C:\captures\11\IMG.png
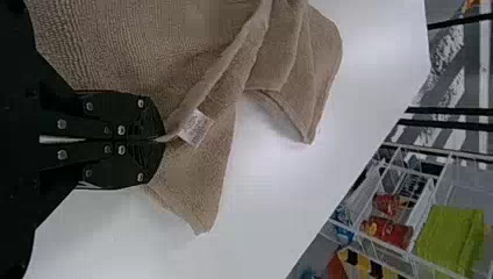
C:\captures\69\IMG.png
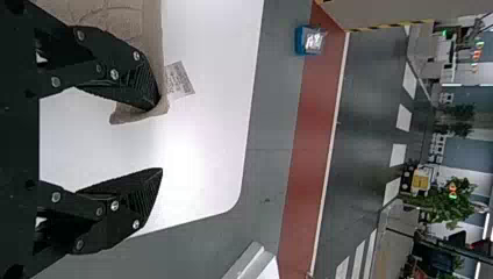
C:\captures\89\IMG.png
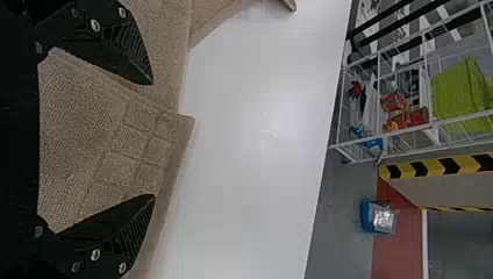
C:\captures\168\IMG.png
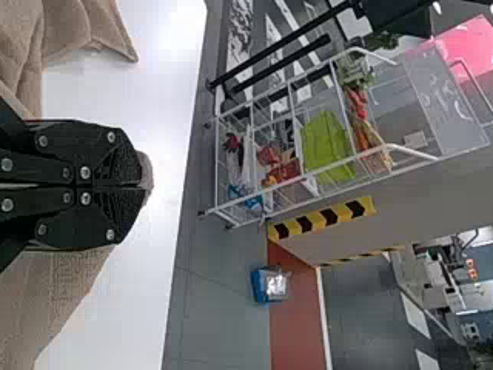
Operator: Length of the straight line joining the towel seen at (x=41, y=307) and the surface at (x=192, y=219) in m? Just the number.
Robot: 1.522
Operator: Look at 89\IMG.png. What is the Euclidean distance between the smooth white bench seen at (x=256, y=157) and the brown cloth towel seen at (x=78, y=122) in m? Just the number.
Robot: 0.202
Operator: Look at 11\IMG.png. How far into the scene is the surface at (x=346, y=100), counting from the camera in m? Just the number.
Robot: 0.408
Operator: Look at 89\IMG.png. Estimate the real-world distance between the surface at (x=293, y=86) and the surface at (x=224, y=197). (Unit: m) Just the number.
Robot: 0.222
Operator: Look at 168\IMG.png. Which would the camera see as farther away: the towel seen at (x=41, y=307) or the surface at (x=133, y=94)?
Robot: surface at (x=133, y=94)
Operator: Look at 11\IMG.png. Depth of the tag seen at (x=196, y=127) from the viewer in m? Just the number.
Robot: 0.214
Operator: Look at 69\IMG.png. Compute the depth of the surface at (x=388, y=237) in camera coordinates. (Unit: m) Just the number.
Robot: 6.208
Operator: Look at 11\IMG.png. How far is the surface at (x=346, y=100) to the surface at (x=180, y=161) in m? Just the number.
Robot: 0.295
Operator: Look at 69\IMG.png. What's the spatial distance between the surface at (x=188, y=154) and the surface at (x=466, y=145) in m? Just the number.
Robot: 13.704
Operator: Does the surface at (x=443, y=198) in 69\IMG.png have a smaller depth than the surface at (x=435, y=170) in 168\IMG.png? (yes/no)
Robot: No
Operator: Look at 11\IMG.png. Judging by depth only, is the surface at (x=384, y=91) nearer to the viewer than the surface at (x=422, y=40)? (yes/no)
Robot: Yes
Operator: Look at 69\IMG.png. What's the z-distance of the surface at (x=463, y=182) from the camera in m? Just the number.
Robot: 7.822
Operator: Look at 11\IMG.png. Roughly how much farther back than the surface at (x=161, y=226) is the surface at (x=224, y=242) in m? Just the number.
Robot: 0.050
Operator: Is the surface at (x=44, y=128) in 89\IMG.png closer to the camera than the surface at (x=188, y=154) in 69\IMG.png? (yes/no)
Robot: Yes
